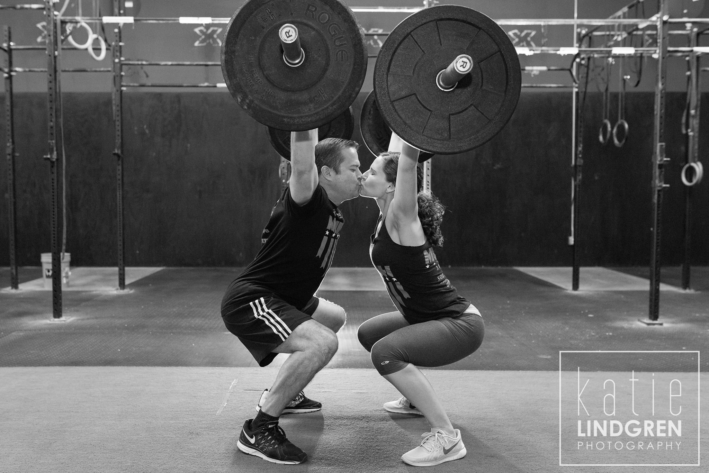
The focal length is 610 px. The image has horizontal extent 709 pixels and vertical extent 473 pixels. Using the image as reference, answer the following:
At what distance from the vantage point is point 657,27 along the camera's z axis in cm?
445

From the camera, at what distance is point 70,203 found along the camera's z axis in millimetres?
6977

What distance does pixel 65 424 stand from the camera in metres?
2.29

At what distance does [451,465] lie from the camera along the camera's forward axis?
199cm

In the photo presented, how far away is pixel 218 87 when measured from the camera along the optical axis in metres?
6.24

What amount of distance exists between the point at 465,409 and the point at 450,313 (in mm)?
571

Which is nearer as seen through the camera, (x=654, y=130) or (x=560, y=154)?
(x=654, y=130)

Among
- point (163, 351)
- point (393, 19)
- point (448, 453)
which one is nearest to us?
point (448, 453)

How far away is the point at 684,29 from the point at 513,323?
5008 mm

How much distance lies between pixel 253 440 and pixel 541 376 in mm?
1553

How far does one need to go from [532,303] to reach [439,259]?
7.65 ft

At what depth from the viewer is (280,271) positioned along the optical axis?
217 centimetres

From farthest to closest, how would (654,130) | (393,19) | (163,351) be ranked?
1. (393,19)
2. (654,130)
3. (163,351)

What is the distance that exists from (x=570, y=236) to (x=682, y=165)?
190cm

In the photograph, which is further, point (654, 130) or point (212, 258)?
point (212, 258)

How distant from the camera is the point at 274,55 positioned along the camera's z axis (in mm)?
1863

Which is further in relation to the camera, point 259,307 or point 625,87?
point 625,87

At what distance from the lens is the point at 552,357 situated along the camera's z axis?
335cm

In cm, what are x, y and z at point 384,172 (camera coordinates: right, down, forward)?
(11, -23, 220)

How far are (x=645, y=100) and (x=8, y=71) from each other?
667cm

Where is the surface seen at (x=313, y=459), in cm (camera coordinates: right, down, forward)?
(-14, 74, 203)

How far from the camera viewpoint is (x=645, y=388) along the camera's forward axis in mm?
2740

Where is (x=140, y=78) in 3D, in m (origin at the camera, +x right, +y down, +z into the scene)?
(-2.45, -1.81, 6.96)
